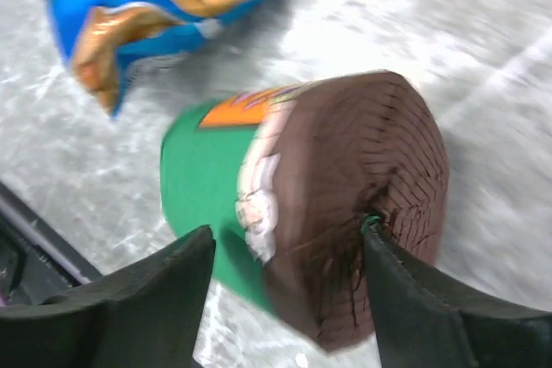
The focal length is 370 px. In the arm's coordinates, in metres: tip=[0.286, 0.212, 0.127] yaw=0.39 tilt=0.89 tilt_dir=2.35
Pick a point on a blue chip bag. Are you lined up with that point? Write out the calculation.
Blue chip bag: at (126, 23)
Spot straight below the gripper: (286, 235)
Error right in the picture ≈ -0.125 m
Error up in the picture ≈ 0.114 m
Picture right, in the arm's axes = (cos(yaw), sin(yaw)) = (cos(0.39), sin(0.39)) = (0.925, 0.380)
Picture up, in the arm's axes = (-sin(yaw), cos(yaw)) = (-0.380, 0.925)
Move = error right · picture right + error up · picture up = -0.125 · (0.925, 0.380) + 0.114 · (-0.380, 0.925) = (-0.159, 0.058) m
Target = tip + move = (0.286, 0.212) + (-0.159, 0.058) = (0.127, 0.270) m
Distance to move = √((-0.159)² + 0.058²) = 0.169 m
Lined up (within 0.02 m)? 0.169 ≥ 0.02, so no
